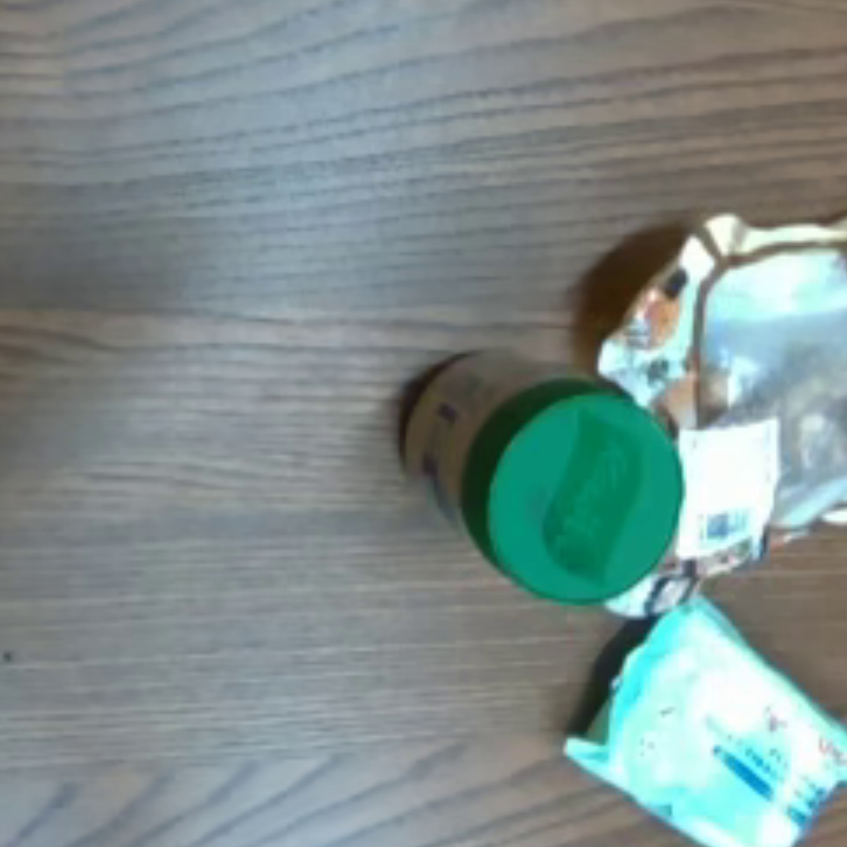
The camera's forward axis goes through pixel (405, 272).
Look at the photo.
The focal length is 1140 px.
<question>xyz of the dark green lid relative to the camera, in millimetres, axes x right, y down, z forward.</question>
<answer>[50, 63, 338]</answer>
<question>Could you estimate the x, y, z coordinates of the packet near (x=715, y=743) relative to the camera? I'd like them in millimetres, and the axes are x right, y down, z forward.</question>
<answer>[119, 181, 435]</answer>
